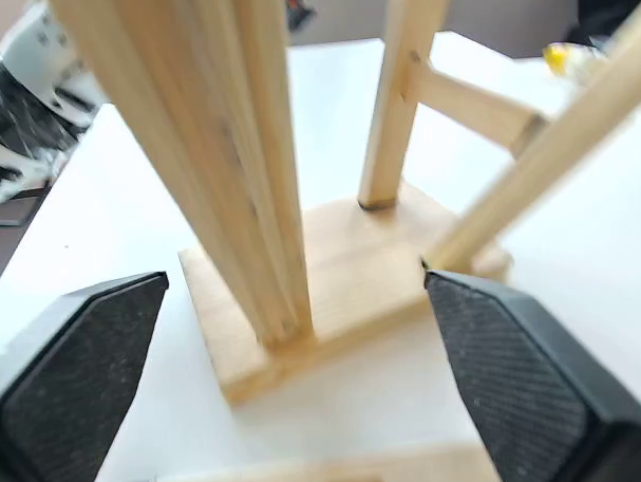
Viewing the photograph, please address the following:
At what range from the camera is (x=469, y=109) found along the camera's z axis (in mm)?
185

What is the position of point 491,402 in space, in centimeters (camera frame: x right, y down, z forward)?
(3.6, 3.4, 6.8)

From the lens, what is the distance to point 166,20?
7.0 cm

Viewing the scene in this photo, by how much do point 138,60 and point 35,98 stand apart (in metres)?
0.20

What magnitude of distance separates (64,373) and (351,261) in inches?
7.68

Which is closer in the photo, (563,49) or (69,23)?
(69,23)

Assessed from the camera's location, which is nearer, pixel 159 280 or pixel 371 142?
pixel 159 280

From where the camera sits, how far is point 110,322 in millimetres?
69

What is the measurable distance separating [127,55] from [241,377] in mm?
159

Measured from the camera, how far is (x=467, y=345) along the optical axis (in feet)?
0.26

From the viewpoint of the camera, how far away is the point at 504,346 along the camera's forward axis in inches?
2.55

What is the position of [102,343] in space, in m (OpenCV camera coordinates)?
(-0.047, 0.022, 0.066)

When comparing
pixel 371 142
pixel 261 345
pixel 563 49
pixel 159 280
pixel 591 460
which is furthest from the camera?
pixel 563 49

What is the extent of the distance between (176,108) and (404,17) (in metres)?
0.16

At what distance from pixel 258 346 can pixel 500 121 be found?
181mm

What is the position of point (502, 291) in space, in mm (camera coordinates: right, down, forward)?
(40, 11, 73)

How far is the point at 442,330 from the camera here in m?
0.09

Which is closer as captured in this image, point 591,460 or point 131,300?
point 591,460

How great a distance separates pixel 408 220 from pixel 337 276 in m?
0.08

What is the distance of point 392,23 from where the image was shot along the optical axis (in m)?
0.19

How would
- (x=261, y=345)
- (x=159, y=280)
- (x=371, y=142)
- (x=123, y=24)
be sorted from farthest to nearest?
(x=371, y=142) → (x=261, y=345) → (x=159, y=280) → (x=123, y=24)

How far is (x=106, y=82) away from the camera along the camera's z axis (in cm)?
7.4

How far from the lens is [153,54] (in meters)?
0.07
